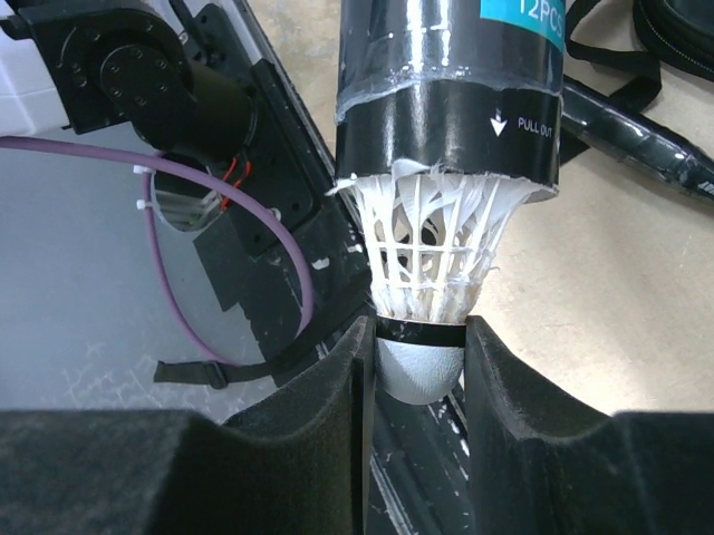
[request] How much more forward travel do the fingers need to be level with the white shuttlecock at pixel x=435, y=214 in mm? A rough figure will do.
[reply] 6 millimetres
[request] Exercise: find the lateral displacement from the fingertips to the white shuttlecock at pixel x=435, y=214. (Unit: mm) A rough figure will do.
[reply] right 4 millimetres
